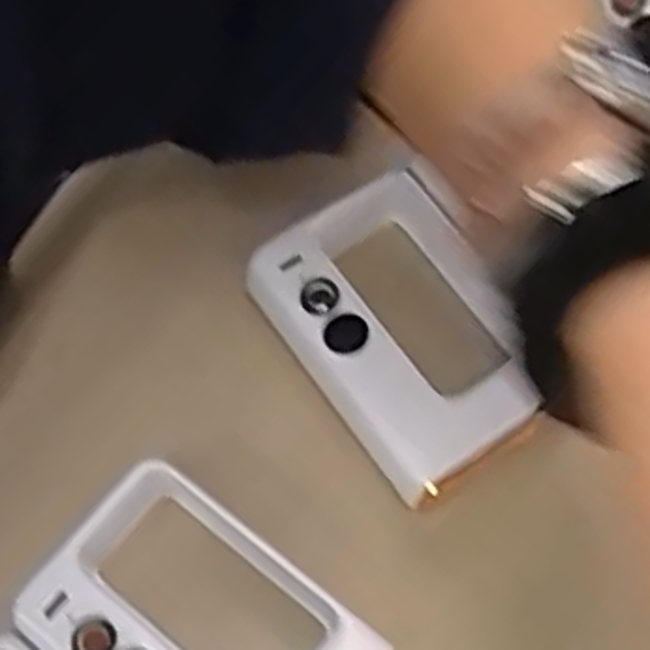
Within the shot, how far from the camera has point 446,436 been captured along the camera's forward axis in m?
0.314

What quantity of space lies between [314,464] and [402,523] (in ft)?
0.115

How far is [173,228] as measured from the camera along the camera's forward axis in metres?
0.361

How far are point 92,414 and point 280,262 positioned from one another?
0.085m

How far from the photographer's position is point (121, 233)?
1.187 feet

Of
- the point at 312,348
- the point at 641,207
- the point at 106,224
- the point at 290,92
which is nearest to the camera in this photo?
the point at 641,207

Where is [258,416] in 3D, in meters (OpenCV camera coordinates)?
(-0.023, 0.031, 0.351)

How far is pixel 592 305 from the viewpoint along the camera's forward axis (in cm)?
19.6

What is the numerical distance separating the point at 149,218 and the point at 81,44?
97 millimetres

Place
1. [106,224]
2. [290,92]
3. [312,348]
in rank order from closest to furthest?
[290,92], [312,348], [106,224]

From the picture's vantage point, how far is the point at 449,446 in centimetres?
31.3

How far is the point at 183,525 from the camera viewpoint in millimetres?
327

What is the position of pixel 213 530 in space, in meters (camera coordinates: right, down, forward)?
(-0.036, 0.065, 0.329)

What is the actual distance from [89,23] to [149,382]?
0.436ft

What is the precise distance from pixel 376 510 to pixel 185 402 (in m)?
0.075

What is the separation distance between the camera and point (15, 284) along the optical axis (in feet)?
1.181

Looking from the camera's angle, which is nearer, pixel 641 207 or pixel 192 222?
pixel 641 207

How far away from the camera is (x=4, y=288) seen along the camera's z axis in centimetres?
36.0

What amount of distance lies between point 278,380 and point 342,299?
0.126 ft

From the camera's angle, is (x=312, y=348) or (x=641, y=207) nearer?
(x=641, y=207)

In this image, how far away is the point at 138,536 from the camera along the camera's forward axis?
32.2 centimetres

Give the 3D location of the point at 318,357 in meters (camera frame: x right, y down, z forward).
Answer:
(-0.002, 0.011, 0.329)

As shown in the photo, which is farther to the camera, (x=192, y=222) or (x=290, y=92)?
(x=192, y=222)
